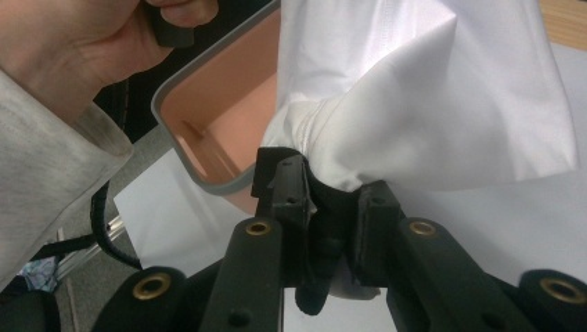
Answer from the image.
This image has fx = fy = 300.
The tray at [209, 181] appears at a camera distance of 27.8 cm.
From the lens, the surface at [580, 137] is about 26.5 cm away.
The range from the camera to the surface at [87, 22] is 15.0 cm.
The depth at the surface at [384, 87] is 10.3 cm.
The surface at [112, 14] has a depth from the camera of 14.9 cm.
The distance from the camera to the surface at [546, 226] is 24.0 cm.
